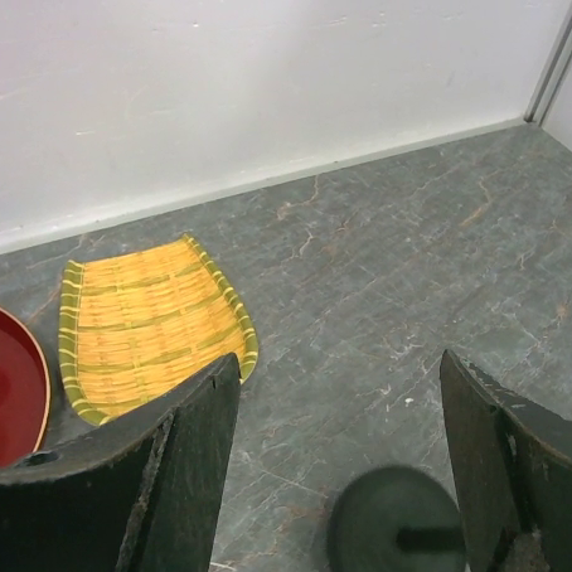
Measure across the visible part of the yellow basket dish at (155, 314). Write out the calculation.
Actual size ≈ 16.6 cm
Opposite edges: (58, 350), (238, 296)
Size in the image = √((238 - 58)² + (350 - 296)²) = 188 px
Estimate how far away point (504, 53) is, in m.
0.754
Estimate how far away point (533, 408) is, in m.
0.100
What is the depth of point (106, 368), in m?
0.451
